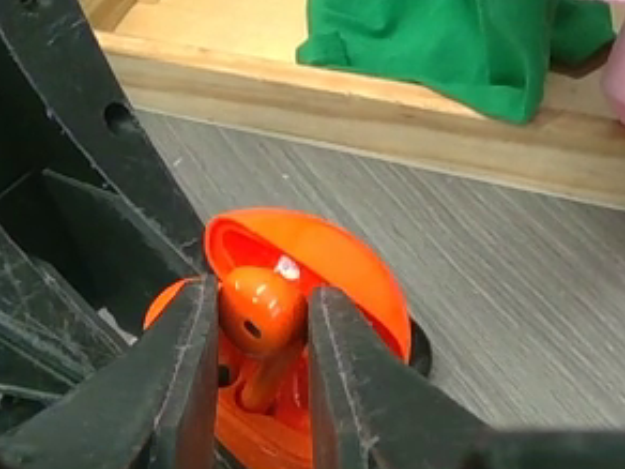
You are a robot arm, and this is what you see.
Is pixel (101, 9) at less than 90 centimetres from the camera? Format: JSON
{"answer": true}
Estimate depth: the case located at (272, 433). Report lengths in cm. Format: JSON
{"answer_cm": 16}
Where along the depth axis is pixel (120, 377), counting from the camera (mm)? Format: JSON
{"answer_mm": 99}
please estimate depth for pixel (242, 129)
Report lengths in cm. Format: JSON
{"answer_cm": 52}
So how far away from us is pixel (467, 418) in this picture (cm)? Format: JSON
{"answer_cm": 9}
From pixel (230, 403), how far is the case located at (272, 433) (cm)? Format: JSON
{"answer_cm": 1}
